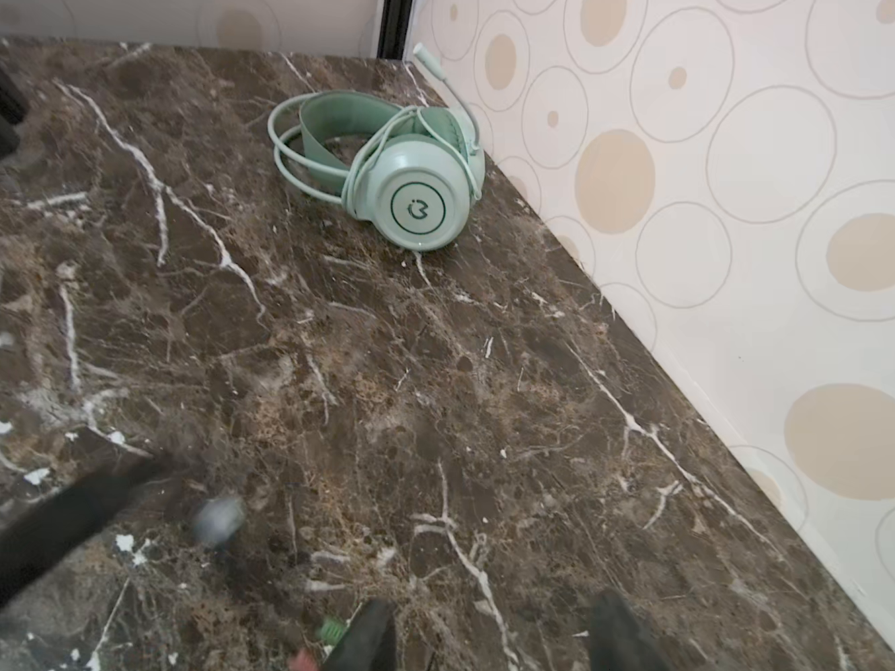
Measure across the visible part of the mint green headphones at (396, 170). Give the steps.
True span ≈ 21.2 cm
Edge pixels: (282, 173), (484, 168)
Apparent span = √((484 − 282)² + (173 − 168)²) = 202 px
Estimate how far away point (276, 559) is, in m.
0.280
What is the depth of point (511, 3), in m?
0.549
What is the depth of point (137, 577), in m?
0.252
